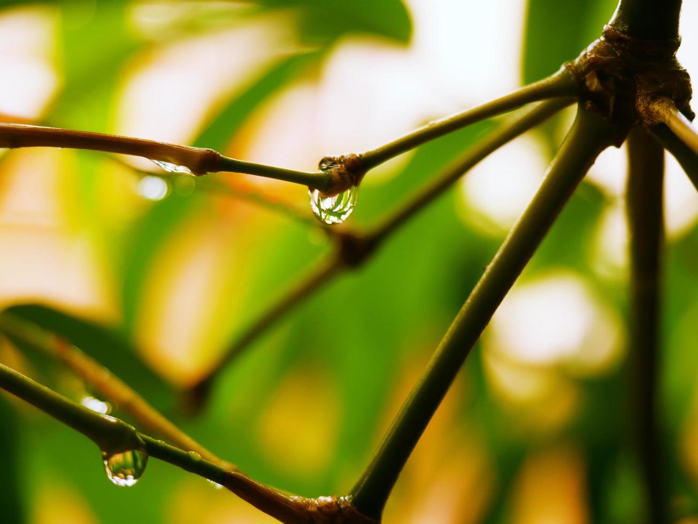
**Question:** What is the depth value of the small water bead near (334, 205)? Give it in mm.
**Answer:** Depth: 88 millimeters.

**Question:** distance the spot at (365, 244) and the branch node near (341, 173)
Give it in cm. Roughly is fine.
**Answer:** approx 4 centimeters

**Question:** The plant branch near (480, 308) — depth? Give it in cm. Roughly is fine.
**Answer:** The depth is 8 centimeters.

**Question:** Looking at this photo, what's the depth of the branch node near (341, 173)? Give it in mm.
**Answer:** The camera is 84 millimeters from the branch node near (341, 173).

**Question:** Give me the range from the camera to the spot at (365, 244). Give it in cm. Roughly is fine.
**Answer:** Roughly 13 centimeters.

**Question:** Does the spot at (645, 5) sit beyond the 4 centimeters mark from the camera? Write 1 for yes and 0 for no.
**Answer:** 1

